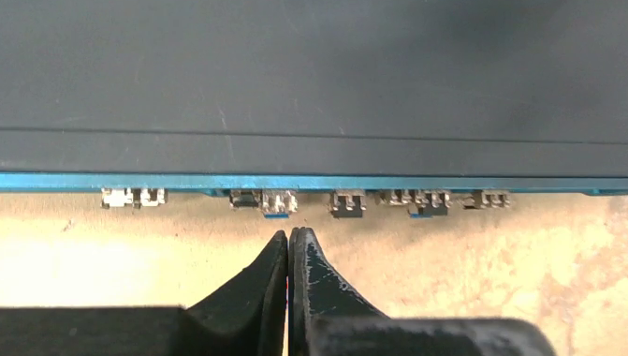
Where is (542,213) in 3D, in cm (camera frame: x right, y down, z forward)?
(12.7, 2.0, 22.2)

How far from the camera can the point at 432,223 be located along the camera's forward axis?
21.0cm

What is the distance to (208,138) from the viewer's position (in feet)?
0.508

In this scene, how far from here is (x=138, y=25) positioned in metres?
0.160

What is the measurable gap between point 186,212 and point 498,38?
16.7 centimetres

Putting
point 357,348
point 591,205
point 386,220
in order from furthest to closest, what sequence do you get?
point 591,205, point 386,220, point 357,348

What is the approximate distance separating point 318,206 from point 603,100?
0.145 meters

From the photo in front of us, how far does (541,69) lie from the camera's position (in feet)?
0.604

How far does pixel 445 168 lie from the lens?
0.169 metres

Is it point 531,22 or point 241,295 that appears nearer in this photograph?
point 241,295

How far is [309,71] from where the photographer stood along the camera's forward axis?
0.167 meters

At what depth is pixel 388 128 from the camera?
16.8 cm

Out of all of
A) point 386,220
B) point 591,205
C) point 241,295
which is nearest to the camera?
point 241,295

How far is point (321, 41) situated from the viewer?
17.0cm

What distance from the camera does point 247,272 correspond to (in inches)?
4.11

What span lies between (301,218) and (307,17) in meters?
0.093

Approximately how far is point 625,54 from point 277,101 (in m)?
0.174

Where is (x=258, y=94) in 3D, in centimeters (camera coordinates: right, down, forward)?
(-2.2, -3.4, 16.1)

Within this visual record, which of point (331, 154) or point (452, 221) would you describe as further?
point (452, 221)

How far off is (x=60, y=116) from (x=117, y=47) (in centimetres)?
3.4

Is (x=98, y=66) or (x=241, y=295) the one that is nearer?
(x=241, y=295)

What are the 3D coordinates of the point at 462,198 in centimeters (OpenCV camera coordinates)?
(7.4, 1.0, 20.0)

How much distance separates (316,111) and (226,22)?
0.174 ft
